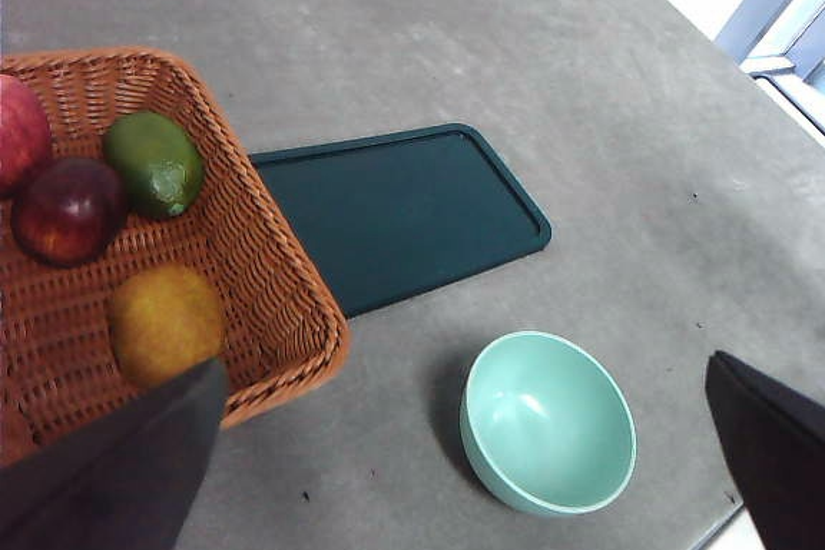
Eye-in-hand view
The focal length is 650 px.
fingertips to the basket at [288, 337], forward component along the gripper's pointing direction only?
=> Around 25.2cm
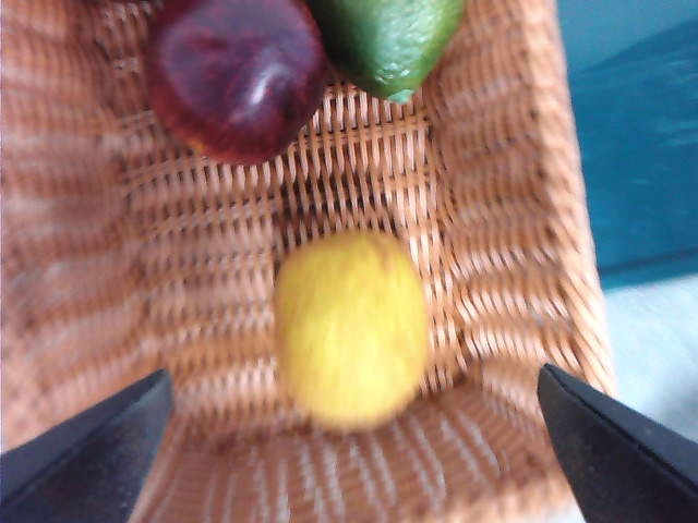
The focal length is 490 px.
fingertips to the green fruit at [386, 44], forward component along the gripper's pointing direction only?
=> Around 8.1cm
